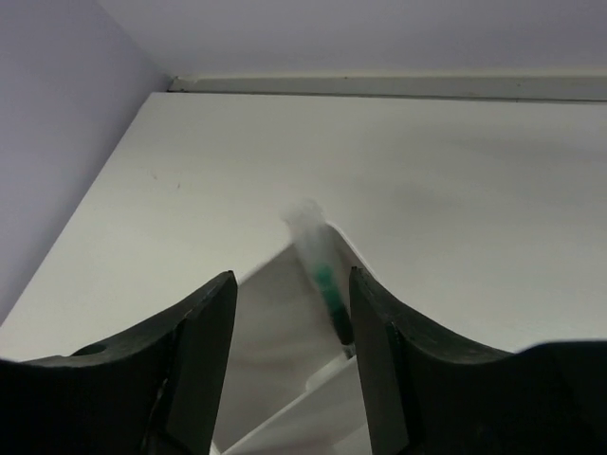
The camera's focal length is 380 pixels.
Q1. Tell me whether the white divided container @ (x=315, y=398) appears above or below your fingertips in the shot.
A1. Below.

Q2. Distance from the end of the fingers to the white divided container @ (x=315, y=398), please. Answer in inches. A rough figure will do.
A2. 2 in.

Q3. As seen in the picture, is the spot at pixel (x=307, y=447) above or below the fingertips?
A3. Below.

